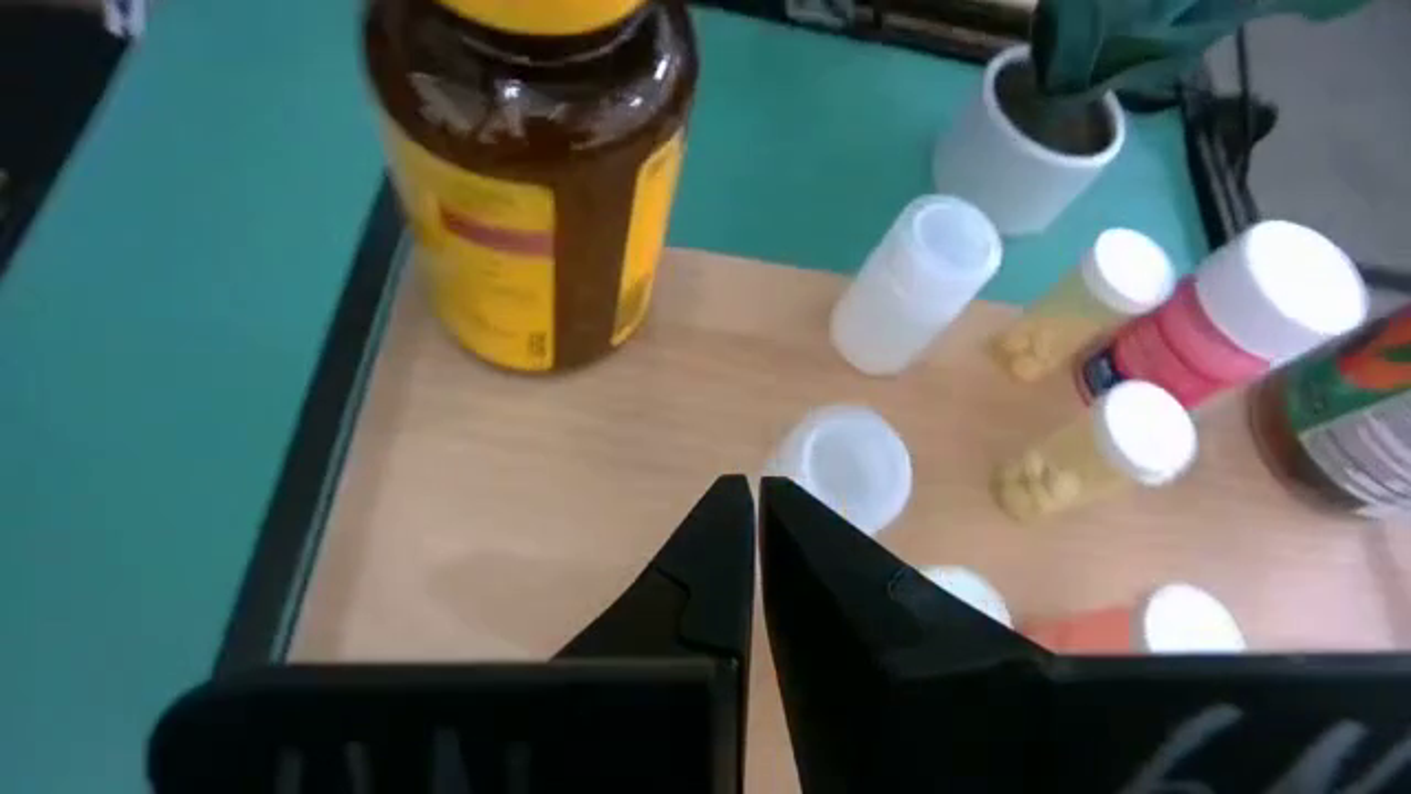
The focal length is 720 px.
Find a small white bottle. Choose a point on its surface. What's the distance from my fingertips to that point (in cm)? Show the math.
Where the fingertips would meet: at (770, 516), depth ≈ 10.9 cm
Small white bottle: at (929, 267), depth ≈ 20.1 cm
Ahead = object depth - fingertip depth = 20.1 - 10.9 = 9.2 cm
Right of the fingertips ≈ 5.4 cm
Down from the fingertips ≈ -5.4 cm
Straight-line distance = √(ahead² + right² + down²) = √(9.2² + 5.4² + (-5.4)²) = 12.0 cm
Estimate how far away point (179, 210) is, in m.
0.383
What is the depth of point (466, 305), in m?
0.192
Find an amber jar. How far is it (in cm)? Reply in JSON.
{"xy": [532, 89], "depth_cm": 13.5}
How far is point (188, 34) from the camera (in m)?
0.430
